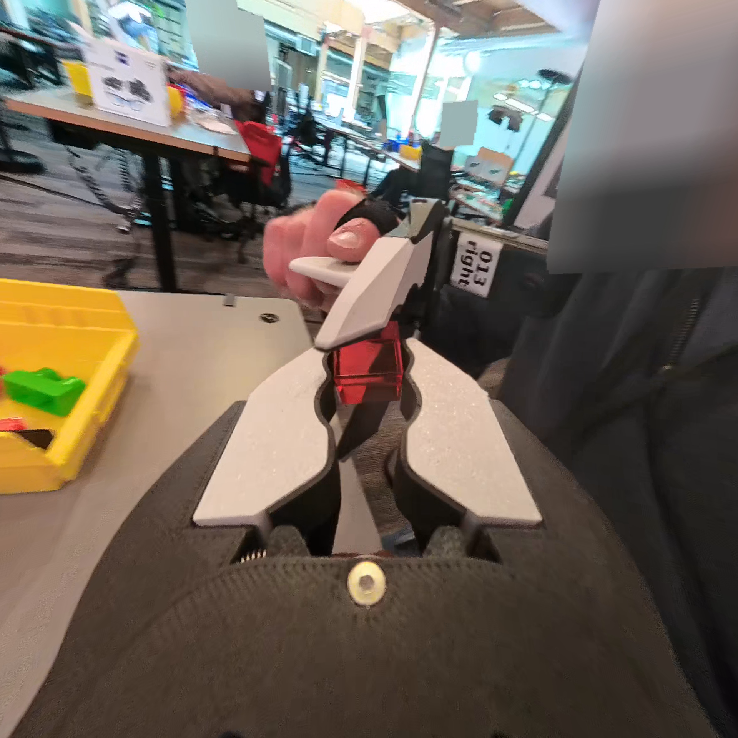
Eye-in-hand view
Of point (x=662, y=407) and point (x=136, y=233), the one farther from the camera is point (x=136, y=233).
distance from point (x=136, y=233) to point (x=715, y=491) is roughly 114.1 in
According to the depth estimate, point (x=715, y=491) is 7.3 in from the camera.
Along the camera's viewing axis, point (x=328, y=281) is 5.2 in out.
